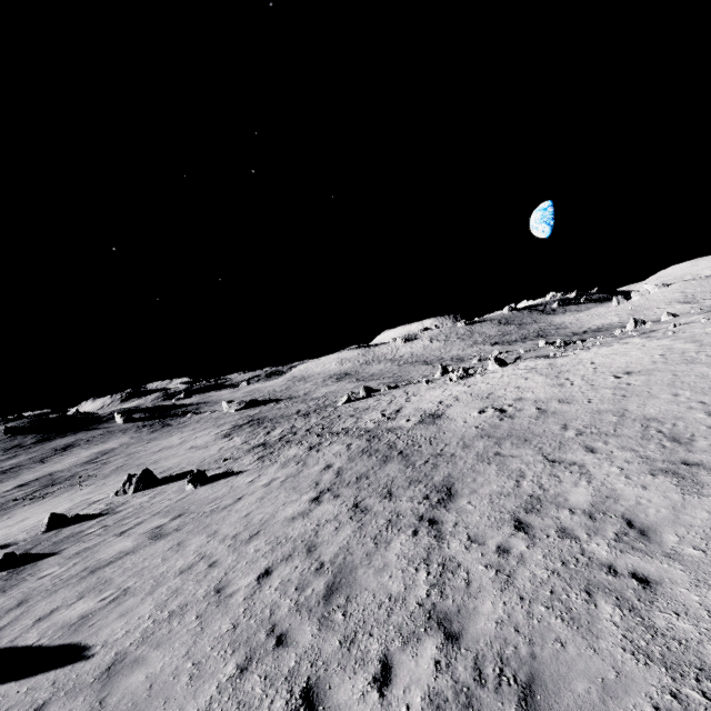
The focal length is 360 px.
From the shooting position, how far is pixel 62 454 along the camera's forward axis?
56250 mm

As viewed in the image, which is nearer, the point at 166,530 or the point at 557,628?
the point at 557,628

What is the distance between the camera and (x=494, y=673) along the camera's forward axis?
4555 millimetres

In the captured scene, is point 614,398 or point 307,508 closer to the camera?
point 307,508

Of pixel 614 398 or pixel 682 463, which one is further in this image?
pixel 614 398

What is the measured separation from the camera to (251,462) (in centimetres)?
2122

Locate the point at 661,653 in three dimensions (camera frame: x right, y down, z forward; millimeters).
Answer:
(3679, 3586, 4273)

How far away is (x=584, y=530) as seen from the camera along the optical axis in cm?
683

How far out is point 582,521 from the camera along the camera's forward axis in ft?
23.3

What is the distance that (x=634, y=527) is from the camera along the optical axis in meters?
6.51

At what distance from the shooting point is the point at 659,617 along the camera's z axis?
473 centimetres

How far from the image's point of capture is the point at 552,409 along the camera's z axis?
1453cm

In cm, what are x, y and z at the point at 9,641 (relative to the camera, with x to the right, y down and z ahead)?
(-789, 653, 811)

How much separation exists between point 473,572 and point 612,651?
90.9 inches

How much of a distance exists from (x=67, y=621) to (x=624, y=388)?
1900cm

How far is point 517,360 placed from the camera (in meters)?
32.7

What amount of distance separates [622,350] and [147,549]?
24.5 m

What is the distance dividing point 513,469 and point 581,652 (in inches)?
237

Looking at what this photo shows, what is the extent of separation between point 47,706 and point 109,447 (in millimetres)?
57333

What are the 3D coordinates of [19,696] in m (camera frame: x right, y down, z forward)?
(-5.89, 5.97, 6.23)

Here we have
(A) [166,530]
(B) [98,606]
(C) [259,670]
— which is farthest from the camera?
(A) [166,530]

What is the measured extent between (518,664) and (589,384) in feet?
47.7

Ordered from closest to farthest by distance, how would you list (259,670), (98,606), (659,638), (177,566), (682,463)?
(659,638) < (259,670) < (682,463) < (98,606) < (177,566)
